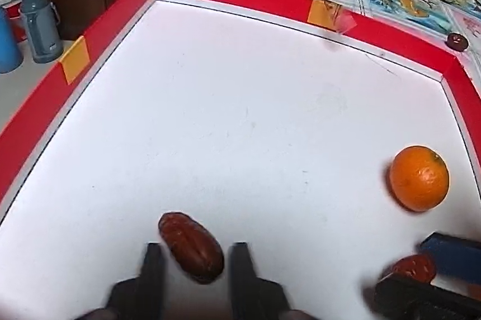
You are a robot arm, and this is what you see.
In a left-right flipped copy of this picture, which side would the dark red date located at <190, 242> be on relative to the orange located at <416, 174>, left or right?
right
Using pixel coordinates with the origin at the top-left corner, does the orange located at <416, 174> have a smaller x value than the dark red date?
no
